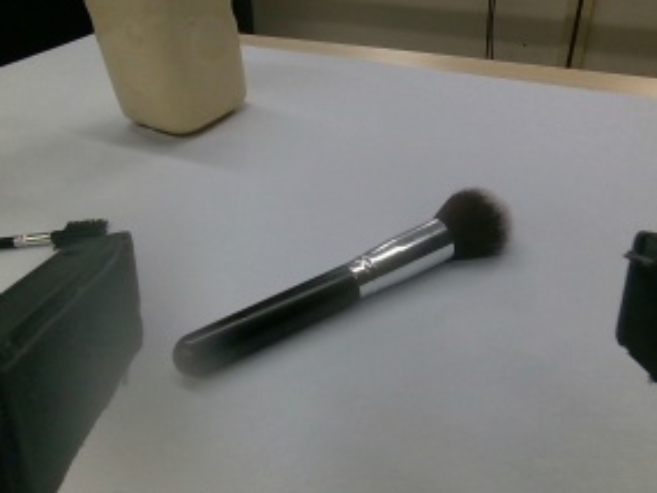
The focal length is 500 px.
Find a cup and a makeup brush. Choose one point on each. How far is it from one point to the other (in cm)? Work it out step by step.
Cup: at (160, 8), depth ≈ 31.8 cm
Makeup brush: at (464, 233), depth ≈ 23.3 cm
Gap across the image ≈ 22.2 cm
Depth gap = 31.8 - 23.3 = 8.5 cm
Straight-line distance = sqrt(gap across the image^2 + depth gap^2) = sqrt(22.2^2 + 8.5^2) = 23.8 cm
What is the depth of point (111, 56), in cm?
35.4
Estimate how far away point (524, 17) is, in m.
1.378
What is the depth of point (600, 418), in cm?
17.0
